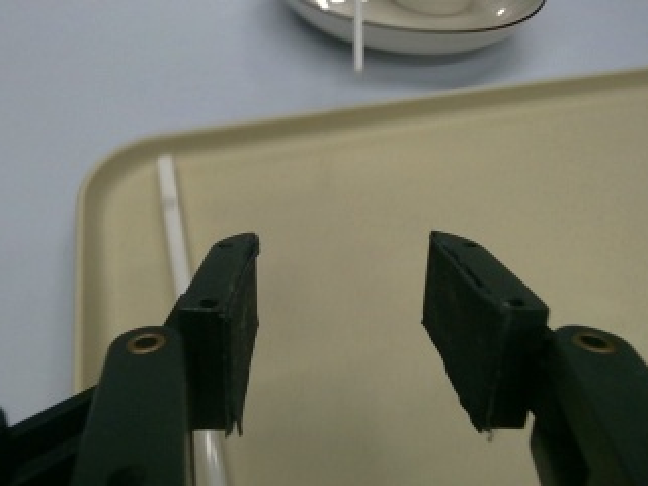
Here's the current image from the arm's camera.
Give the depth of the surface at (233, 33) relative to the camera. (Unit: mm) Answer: The depth is 270 mm.
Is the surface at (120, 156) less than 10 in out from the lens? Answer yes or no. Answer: Yes
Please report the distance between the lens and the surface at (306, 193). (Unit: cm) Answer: 19.2 cm, roughly.
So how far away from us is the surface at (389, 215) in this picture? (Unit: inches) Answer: Depth: 7.5 in.
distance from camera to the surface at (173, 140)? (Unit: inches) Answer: Close to 7.7 in.
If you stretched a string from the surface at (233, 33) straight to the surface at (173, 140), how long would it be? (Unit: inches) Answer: Around 4.4 in, point to point.
